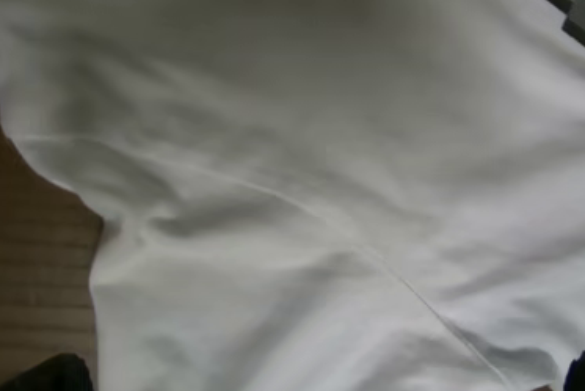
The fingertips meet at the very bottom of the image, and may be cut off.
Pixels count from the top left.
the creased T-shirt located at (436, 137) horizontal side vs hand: Right.
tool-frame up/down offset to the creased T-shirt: Up: 0.3 inches.
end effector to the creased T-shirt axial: 4.6 inches.
